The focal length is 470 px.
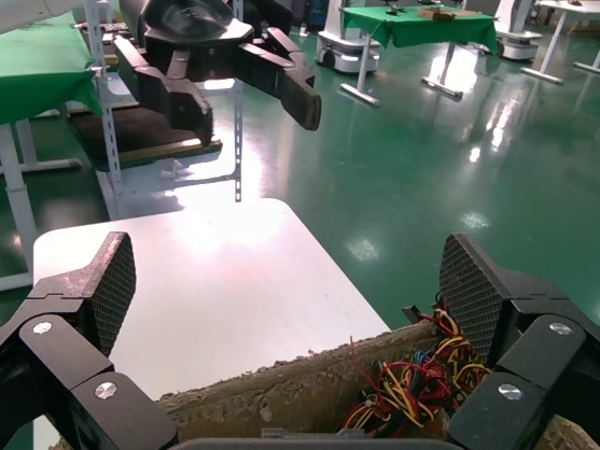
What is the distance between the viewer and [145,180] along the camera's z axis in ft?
5.64

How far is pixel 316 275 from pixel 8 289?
1.32m

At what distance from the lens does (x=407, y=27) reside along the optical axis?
347.4cm

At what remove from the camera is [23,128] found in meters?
2.26

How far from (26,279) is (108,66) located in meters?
0.84

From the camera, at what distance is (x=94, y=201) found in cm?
218.4

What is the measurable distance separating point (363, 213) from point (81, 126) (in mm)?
1372

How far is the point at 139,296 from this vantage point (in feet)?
2.76

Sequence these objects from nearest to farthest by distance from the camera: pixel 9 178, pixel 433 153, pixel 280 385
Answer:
pixel 280 385
pixel 9 178
pixel 433 153

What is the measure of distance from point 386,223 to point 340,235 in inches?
10.01

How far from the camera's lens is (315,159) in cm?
282.9

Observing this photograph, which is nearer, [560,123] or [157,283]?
[157,283]

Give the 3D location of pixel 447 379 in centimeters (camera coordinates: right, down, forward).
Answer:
(12.4, 13.2, 41.5)

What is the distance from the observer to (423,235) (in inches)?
88.77

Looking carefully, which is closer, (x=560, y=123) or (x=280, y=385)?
(x=280, y=385)

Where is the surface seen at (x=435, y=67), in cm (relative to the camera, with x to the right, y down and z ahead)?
(128.9, -151.8, 461.2)

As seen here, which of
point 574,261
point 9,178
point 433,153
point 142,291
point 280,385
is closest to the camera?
point 280,385

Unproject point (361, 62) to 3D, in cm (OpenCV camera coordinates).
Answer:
(52.2, -141.0, 411.8)

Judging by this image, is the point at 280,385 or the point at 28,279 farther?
the point at 28,279

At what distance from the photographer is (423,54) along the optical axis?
5.01 meters

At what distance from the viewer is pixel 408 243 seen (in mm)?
2181

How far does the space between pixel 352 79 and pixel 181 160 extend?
276.0 centimetres

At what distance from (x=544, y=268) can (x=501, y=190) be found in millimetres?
674
